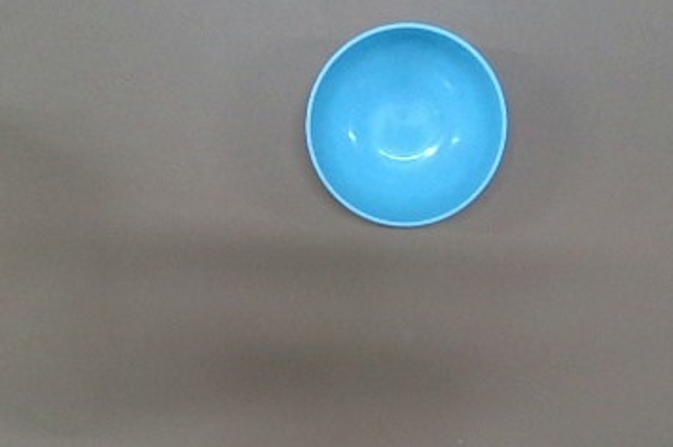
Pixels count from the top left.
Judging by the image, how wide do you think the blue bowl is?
14 cm, roughly.
